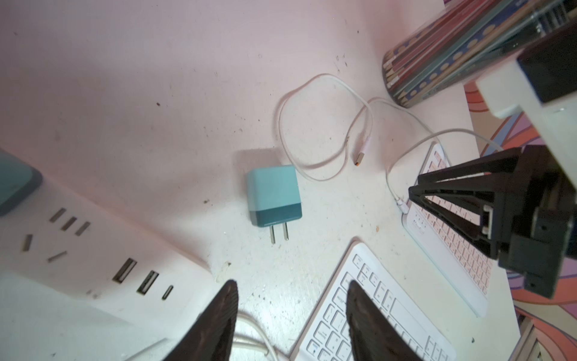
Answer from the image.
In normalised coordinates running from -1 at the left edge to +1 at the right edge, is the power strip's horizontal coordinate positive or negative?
Negative.
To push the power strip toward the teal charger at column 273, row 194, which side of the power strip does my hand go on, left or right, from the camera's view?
Left.
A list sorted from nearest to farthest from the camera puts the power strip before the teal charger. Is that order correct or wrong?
Correct.
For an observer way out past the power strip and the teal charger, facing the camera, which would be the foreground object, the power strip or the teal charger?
The teal charger.
